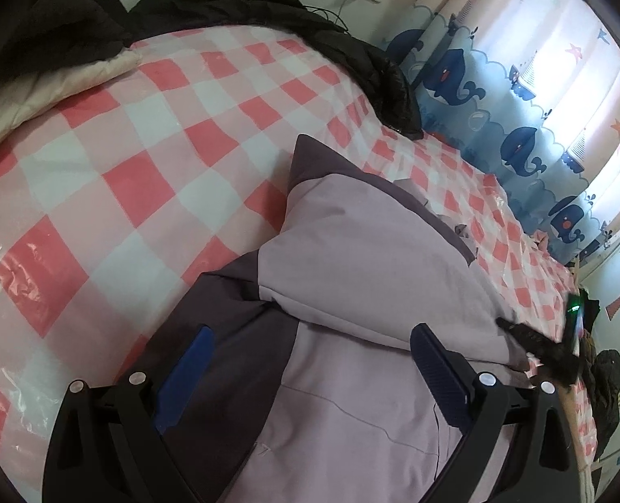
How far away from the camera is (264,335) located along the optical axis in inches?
5.99

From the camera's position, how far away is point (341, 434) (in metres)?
0.14

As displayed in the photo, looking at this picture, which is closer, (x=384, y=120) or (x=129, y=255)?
(x=129, y=255)

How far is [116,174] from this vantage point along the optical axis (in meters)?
0.15

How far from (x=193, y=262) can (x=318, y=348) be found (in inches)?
4.61

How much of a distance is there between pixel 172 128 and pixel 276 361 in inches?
9.37

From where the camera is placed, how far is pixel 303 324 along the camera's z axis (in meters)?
0.18

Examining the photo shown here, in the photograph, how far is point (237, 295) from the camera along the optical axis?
0.16 m

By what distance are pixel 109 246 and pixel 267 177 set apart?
187 millimetres

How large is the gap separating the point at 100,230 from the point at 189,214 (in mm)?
82

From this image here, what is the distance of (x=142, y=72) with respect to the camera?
0.572 feet

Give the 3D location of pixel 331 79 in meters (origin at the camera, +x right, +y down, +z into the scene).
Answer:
(0.048, -0.374, 0.451)

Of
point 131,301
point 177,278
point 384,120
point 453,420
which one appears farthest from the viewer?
point 384,120

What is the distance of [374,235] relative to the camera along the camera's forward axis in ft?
0.61

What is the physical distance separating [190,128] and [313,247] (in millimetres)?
193

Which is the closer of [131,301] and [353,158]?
[131,301]

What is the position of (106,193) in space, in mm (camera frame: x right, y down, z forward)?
(-154, -45, 140)

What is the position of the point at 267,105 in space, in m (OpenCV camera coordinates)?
(-0.065, -0.221, 0.330)

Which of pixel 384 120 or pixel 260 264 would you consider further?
pixel 384 120

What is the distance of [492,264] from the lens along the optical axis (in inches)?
19.99

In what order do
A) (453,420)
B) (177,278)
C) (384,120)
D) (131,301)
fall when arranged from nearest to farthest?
(453,420) → (131,301) → (177,278) → (384,120)

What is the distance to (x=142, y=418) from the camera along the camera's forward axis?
0.146ft

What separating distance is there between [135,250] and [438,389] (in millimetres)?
203
